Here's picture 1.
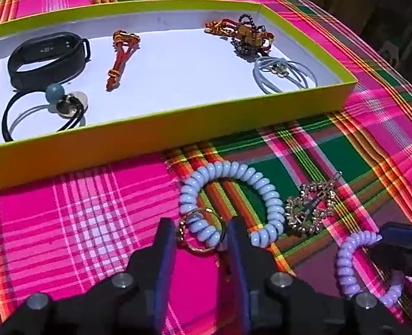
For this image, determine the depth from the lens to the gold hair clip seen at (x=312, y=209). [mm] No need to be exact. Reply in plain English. 152 mm or so.
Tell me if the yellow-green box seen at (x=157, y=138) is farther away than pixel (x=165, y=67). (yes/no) No.
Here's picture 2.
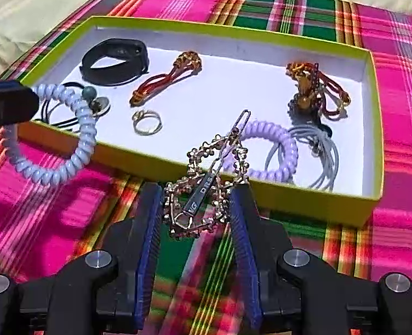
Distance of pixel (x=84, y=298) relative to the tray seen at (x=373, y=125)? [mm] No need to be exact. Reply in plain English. About 214 mm, straight-line.
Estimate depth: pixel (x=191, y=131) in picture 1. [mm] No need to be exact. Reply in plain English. That's 156 mm.
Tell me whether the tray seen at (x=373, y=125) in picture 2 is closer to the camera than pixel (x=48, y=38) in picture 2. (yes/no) Yes.
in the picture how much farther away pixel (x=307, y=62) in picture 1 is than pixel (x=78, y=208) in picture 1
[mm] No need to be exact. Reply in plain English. It's 121 mm deeper.
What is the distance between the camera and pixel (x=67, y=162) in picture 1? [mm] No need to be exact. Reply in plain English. Its depth is about 129 mm.
